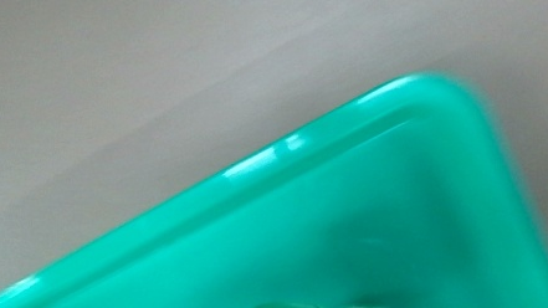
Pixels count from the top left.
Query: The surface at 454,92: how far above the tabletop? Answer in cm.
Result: ~2.9 centimetres
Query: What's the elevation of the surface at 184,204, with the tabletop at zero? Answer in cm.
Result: ~2.8 centimetres
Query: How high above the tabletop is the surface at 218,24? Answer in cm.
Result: ~0.0 centimetres
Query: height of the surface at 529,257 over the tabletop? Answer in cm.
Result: ~2.6 centimetres
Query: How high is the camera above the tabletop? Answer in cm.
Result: ~26.9 centimetres
